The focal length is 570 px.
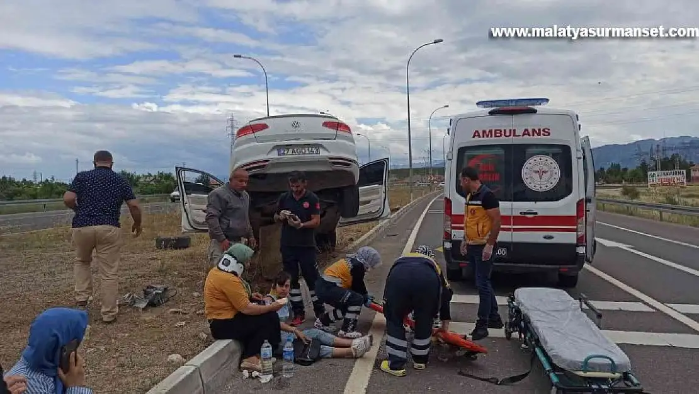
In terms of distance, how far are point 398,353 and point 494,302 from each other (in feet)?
5.80

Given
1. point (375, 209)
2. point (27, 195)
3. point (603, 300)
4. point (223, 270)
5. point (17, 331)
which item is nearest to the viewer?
point (223, 270)

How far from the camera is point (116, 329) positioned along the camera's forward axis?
19.5 ft

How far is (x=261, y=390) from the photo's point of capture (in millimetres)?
4590

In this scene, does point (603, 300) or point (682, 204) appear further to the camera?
point (682, 204)

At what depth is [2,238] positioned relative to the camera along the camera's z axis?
1544 cm

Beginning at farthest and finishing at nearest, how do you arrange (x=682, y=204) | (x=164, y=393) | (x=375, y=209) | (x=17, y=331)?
(x=682, y=204), (x=375, y=209), (x=17, y=331), (x=164, y=393)

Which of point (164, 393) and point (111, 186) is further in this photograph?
point (111, 186)

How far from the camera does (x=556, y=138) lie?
777 centimetres

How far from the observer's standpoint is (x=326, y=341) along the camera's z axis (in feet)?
17.9

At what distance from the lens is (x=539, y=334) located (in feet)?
15.2

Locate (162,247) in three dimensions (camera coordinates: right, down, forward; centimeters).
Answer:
(-413, 111, 1265)

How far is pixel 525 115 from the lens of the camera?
26.0 feet

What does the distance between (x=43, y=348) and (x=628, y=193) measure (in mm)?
43498

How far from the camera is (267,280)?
340 inches

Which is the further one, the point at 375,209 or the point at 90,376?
the point at 375,209

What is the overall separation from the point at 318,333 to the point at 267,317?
671 mm

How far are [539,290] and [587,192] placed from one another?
2953mm

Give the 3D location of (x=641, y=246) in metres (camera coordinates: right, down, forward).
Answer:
(6.86, 1.17, 13.48)

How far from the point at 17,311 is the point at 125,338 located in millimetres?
1994

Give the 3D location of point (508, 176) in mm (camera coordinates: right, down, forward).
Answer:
(2208, -289, 7973)

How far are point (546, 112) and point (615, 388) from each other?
476 cm

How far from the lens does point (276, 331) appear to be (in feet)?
17.2
